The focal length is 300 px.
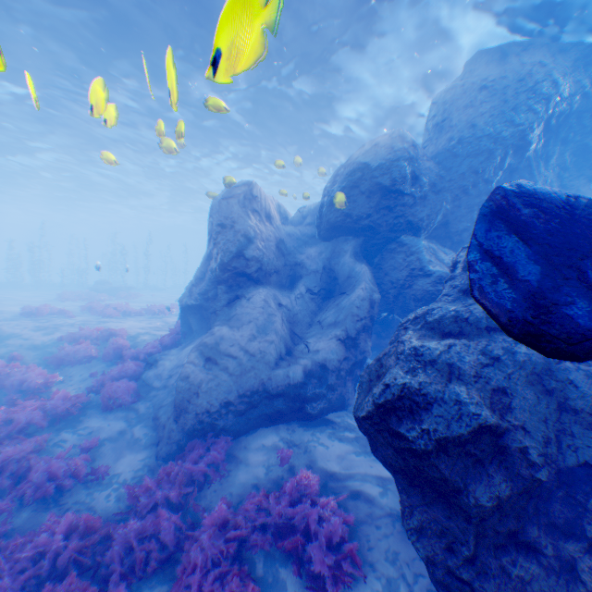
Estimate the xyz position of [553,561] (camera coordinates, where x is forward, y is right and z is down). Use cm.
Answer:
(364, 317, 327)

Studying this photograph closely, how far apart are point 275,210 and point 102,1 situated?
9526mm

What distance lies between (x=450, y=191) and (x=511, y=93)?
4.37m

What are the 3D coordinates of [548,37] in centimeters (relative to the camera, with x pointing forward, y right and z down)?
(1126, 959, -983)

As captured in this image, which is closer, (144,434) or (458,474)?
(458,474)

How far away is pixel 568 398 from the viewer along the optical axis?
414cm

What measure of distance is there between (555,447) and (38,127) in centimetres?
3083

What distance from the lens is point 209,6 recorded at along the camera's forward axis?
10.7 metres

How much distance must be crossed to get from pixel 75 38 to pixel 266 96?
334 inches

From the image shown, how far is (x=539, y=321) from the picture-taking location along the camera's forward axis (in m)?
2.50

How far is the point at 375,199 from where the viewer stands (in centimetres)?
1020

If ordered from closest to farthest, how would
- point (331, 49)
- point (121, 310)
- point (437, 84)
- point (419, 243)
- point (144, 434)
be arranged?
point (144, 434) → point (419, 243) → point (331, 49) → point (437, 84) → point (121, 310)

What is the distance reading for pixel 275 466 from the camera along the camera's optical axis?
23.0 feet

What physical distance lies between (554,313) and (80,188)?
47.0 m

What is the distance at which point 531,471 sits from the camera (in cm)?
364

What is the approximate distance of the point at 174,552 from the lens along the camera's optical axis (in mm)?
5566

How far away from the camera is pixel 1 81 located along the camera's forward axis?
1586 centimetres

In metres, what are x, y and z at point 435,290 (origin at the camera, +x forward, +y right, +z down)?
(9.09, 4.28, -0.16)

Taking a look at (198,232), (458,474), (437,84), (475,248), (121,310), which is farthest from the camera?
(198,232)

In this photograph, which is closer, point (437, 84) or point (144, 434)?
point (144, 434)

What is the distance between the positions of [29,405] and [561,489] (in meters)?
12.1

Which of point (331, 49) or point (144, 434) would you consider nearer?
point (144, 434)

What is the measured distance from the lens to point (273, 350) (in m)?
8.40
